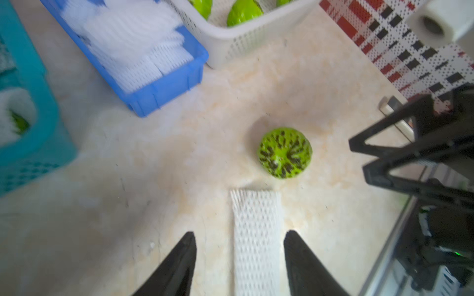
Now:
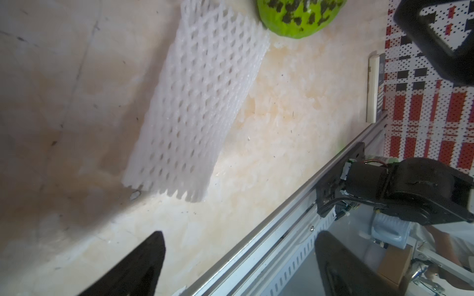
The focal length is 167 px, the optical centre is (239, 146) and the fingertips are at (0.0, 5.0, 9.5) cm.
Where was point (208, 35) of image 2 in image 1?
[248, 213]
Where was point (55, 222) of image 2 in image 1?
out of view
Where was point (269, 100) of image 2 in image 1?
[300, 211]
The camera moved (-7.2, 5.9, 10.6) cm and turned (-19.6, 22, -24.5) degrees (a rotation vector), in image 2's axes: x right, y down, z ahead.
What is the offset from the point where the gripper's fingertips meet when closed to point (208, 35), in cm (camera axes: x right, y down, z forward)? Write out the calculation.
Match in image 1: (248, 213)
Lens distortion: small, but non-square pixels can throw off triangulation
Depth ≈ 13.2 cm
Right of the camera ≈ -2.4 cm
Down from the camera ≈ -8.3 cm
From the fingertips = (right, down, depth) - fingertips = (-2.4, -8.3, 13.2) - (0.0, 5.0, 9.5) = (-2.4, -13.3, 3.7) cm
Between the fingers? no
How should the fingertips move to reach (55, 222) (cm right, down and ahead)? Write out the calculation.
Match in image 1: out of view, so can't triangulate
Depth ≈ 9.7 cm
Right of the camera ≈ -10.8 cm
Down from the camera ≈ 4.2 cm
From the fingertips = (right, down, depth) - fingertips = (-10.8, 4.2, 9.7) - (0.0, 5.0, 9.5) = (-10.8, -0.8, 0.2) cm
Between the fingers? no
